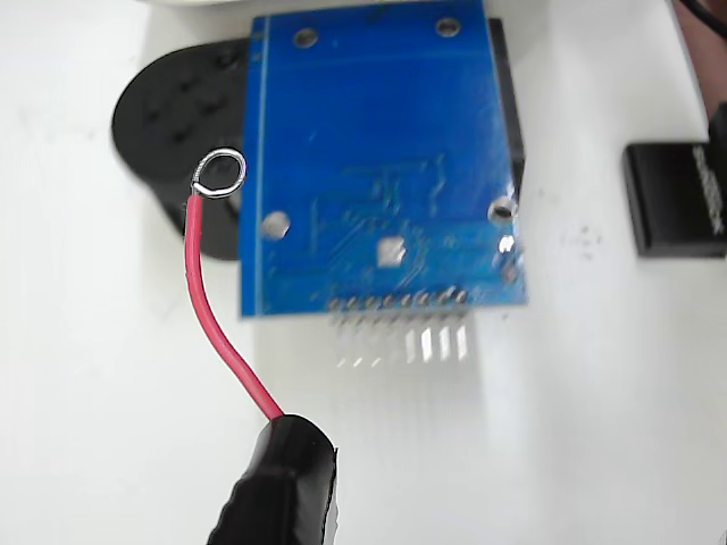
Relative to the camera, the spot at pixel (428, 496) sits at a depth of 11.2 inches.
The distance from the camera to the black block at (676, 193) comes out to 12.0 inches.
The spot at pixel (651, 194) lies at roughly 12.1 inches from the camera.
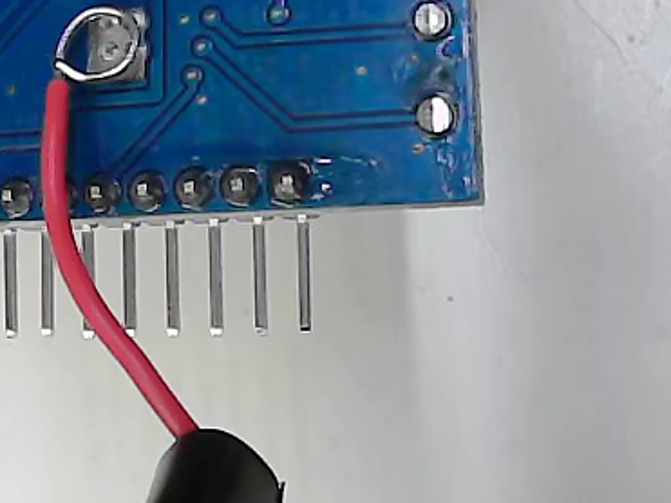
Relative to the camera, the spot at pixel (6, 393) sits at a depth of 8.8 inches.
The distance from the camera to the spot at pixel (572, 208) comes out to 8.3 inches.
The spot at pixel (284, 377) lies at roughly 8.5 inches from the camera.
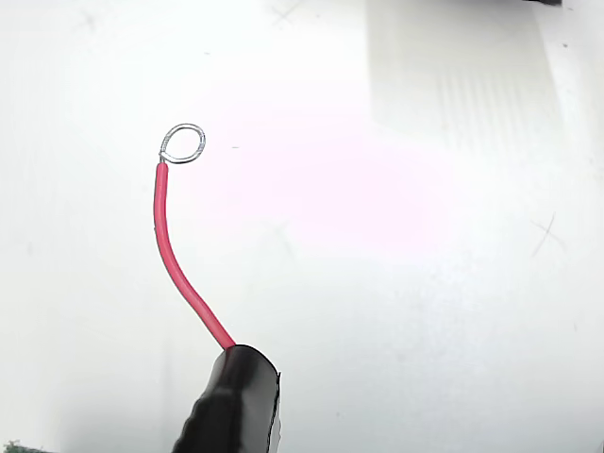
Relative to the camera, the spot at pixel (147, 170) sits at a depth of 15.8 inches.
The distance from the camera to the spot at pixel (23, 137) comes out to 16.4 inches.
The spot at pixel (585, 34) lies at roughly 19.3 inches from the camera.
